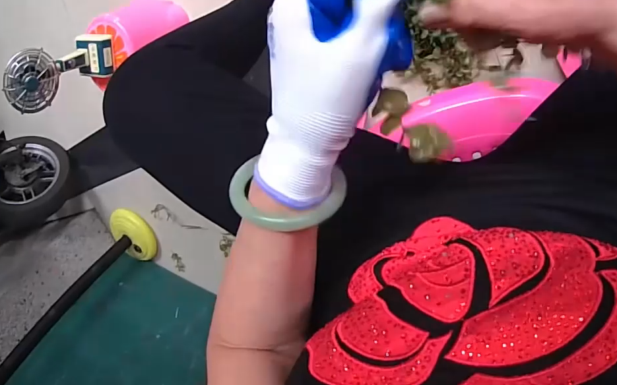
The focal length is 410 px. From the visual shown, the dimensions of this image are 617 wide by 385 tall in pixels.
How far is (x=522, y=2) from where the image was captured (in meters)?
0.17

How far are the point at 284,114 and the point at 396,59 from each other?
0.07 m

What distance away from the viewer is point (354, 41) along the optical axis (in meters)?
0.18

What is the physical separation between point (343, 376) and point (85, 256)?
134.3 cm

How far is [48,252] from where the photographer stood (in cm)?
115.0

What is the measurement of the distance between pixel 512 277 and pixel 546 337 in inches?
1.77

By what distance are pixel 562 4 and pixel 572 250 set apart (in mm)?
144

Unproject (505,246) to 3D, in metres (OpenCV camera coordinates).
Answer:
(0.119, 0.037, 0.228)

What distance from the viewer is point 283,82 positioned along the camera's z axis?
0.679ft

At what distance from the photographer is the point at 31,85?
56.6 cm

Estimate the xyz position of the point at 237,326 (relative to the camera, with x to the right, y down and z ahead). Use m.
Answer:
(-0.057, 0.104, 0.299)

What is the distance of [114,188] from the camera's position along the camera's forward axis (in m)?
1.26

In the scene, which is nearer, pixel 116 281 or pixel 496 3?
pixel 496 3

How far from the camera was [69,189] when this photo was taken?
4.133 feet

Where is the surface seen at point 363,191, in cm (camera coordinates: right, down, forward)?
(5.5, -0.1, 40.6)

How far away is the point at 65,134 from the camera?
123.1 cm

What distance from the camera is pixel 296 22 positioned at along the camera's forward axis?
18.8 cm

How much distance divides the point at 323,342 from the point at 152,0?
847 mm

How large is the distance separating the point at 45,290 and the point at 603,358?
1405 mm
